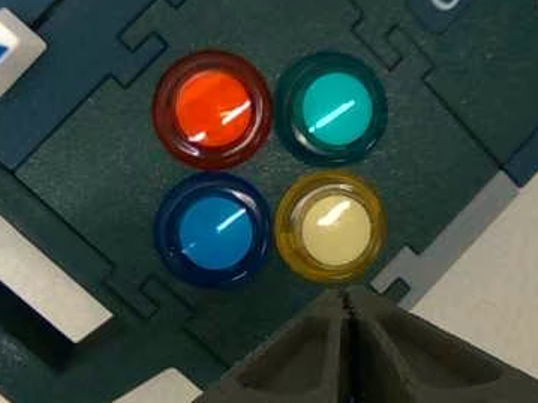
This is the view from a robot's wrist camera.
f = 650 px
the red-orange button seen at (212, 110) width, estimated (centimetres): 3.2
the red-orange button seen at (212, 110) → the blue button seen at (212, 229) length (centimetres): 3.2
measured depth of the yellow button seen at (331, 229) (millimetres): 181
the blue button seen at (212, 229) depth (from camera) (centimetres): 17.5
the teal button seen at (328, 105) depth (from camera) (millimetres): 177
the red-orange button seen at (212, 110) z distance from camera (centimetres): 17.2
